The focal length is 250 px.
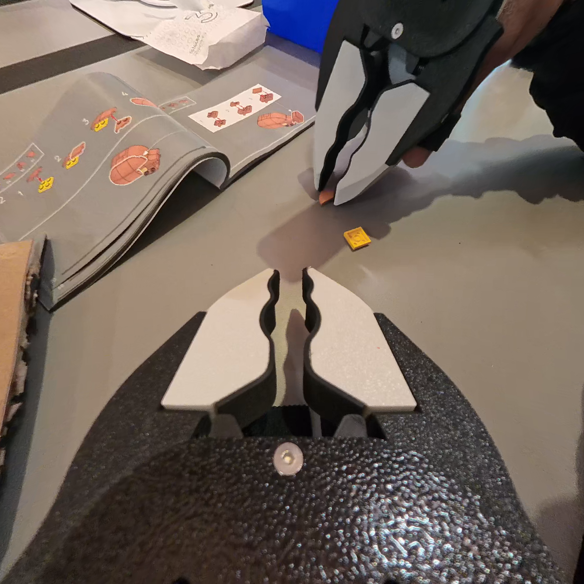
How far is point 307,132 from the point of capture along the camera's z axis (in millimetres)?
258

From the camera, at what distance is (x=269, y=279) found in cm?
11.5

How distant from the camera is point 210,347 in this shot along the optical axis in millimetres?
79

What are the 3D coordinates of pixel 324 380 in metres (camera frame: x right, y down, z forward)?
(0.009, 0.025, 0.068)

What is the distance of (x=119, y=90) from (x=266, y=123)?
0.13 m

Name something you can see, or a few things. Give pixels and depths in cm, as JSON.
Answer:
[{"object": "blue bin", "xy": [297, 22], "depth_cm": 31.6}, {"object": "small yellow square plate", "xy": [357, 238], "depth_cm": 19.9}, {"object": "open instruction booklet", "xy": [132, 151], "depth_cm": 17.9}]

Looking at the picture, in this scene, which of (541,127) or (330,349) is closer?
(330,349)

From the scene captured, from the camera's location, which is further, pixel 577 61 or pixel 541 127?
pixel 541 127

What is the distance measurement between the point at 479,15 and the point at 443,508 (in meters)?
0.19

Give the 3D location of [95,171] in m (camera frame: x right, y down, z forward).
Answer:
(-0.146, -0.090, 0.182)

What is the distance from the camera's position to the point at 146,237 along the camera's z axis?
0.619ft

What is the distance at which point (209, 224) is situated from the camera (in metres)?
0.20

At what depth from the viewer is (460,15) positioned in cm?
11.5

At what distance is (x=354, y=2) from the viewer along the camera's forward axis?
0.464 ft

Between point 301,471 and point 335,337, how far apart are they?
0.04m

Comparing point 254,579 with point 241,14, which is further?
point 241,14

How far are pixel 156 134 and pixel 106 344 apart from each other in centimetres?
15.2

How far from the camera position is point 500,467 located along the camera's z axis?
5.2cm
